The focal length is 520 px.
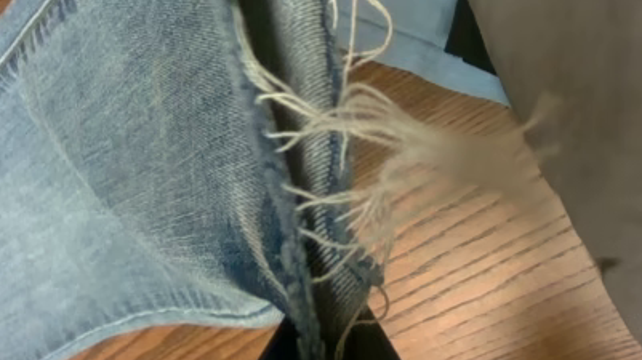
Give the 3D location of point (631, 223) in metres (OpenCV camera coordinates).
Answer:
(0.130, 0.018, 0.216)

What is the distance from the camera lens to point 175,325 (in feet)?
1.11

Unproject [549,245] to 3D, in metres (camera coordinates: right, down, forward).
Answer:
(0.113, 0.032, 0.258)

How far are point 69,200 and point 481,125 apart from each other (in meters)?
0.23

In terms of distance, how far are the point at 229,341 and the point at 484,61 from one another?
226mm

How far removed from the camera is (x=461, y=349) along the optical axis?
0.29 m

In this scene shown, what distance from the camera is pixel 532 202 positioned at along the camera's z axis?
0.25 m

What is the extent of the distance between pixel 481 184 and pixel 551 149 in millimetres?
46

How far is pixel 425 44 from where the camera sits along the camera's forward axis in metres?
0.23

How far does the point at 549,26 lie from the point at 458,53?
0.04 metres

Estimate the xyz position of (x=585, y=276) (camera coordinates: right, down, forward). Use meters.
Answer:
(0.132, 0.047, 0.260)

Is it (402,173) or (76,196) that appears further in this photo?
(76,196)

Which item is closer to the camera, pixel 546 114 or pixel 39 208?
pixel 546 114

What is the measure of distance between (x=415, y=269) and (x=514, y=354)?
0.236 ft

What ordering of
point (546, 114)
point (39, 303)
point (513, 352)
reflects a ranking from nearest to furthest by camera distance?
point (546, 114), point (513, 352), point (39, 303)

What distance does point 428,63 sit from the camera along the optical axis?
23.3 centimetres

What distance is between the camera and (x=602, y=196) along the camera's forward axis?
0.21m

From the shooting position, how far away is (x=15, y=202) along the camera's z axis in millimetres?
308

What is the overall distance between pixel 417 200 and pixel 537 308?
8.5cm

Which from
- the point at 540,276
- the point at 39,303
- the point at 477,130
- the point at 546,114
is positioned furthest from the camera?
the point at 39,303

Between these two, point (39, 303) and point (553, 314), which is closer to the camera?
point (553, 314)

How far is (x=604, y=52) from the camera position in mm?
194

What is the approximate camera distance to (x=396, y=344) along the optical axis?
0.30 meters
